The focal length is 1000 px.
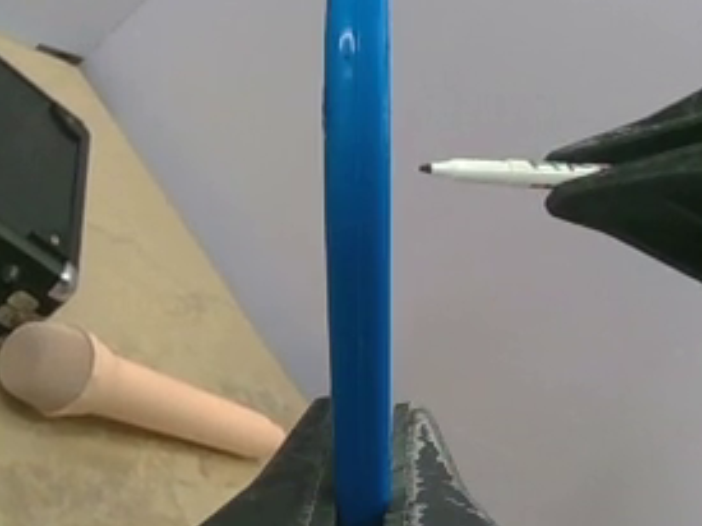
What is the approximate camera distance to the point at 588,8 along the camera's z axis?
2.748 feet

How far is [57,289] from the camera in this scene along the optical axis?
0.544 meters

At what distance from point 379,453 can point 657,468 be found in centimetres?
74.0

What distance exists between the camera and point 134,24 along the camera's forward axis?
3.301 feet

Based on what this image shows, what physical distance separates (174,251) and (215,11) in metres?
0.265

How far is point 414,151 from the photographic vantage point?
0.885m

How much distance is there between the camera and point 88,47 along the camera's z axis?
99.5cm

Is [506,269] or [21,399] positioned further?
[506,269]

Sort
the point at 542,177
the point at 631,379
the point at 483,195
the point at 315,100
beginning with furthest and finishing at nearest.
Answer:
the point at 315,100 > the point at 483,195 > the point at 631,379 > the point at 542,177

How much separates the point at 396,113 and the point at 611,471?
361 mm

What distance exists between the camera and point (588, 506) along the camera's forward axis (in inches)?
31.52

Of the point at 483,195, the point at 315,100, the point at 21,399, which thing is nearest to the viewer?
the point at 21,399

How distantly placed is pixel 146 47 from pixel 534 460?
0.547 meters

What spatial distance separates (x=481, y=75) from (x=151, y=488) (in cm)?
46.8

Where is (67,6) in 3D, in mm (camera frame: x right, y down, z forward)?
(-259, -236, 935)

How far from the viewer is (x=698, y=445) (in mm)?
773

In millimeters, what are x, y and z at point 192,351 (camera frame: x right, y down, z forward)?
(-116, 65, 751)

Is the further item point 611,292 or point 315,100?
point 315,100

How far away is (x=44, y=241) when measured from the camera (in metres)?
0.546

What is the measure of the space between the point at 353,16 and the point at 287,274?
2.750 ft

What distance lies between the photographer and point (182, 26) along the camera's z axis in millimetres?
986

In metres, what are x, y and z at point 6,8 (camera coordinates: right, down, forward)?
(-0.299, -0.222, 0.890)
